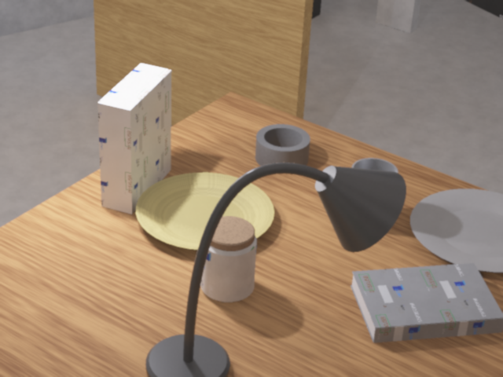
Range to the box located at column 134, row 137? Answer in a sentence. The box located at column 134, row 137 sits about 1.89 meters away.
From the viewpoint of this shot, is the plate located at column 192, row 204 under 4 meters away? Yes.
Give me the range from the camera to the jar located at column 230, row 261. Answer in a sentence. The depth is 1.71 meters.
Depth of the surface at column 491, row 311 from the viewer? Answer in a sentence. The surface at column 491, row 311 sits about 1.73 meters away.
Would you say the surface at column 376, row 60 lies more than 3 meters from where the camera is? Yes.
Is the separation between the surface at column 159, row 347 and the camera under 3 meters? Yes.
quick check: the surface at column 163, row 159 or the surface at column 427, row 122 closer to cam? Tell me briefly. The surface at column 163, row 159, I think.
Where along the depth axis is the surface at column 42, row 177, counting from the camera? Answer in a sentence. Its depth is about 3.52 meters.
